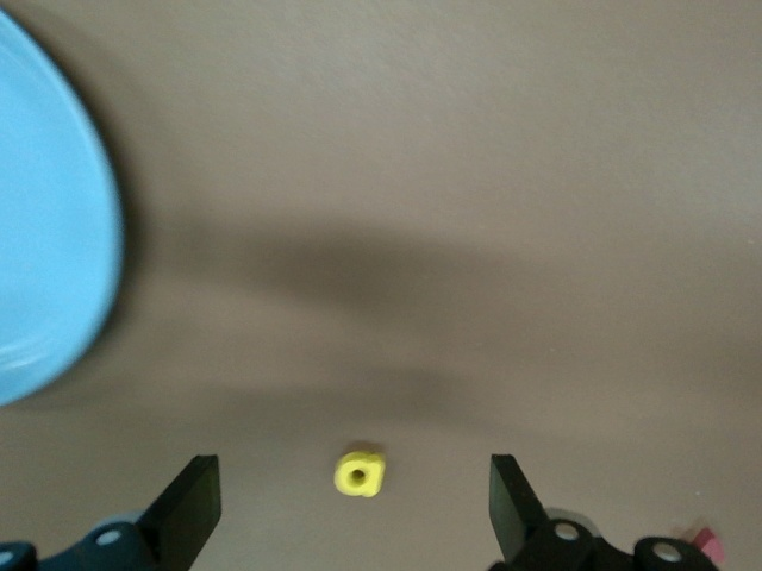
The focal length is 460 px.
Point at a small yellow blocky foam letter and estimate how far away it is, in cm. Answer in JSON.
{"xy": [358, 476], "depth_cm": 26.7}
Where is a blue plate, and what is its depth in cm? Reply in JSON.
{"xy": [60, 201], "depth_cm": 20.8}
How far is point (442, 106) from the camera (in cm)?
21.2
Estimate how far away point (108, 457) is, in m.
0.26
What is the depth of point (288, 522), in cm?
27.6
